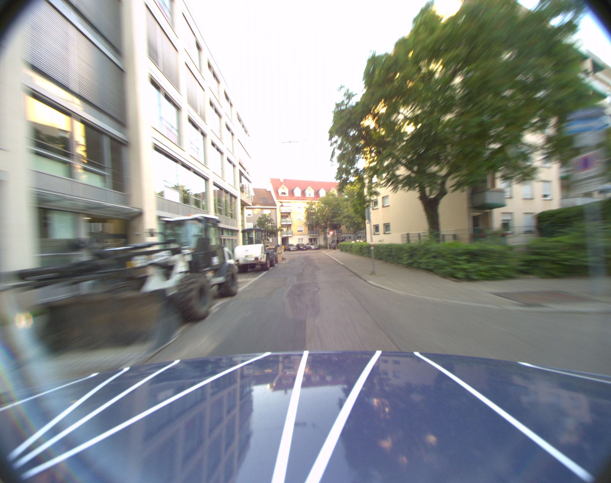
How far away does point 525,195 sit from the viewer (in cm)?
1735

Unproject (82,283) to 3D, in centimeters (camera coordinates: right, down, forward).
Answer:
(-292, 51, 279)

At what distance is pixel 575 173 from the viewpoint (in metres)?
5.16

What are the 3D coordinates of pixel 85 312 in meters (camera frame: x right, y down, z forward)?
(-3.36, 1.04, 3.25)

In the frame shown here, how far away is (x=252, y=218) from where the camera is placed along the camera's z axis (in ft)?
157

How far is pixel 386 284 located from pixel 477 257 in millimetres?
3021

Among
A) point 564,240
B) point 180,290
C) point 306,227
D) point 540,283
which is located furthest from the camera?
point 306,227

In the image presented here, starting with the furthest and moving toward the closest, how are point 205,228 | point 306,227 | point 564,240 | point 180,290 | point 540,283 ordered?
point 306,227, point 564,240, point 540,283, point 205,228, point 180,290

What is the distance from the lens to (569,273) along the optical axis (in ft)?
22.9

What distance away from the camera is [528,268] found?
287 inches

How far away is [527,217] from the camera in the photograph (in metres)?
17.5

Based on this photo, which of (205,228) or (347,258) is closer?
(205,228)

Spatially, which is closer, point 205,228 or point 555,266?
point 205,228

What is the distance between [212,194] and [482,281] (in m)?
16.1

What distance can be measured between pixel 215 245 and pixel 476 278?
27.1 feet

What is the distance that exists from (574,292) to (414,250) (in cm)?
465

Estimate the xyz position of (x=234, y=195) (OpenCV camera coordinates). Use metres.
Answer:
(-6.93, -4.63, 20.52)

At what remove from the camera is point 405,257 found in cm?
1015

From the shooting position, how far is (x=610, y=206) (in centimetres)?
1415

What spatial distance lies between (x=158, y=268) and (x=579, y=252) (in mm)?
12013

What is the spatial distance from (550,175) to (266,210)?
4292 centimetres

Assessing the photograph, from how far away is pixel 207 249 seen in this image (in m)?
5.96

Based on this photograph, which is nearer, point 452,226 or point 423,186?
point 423,186
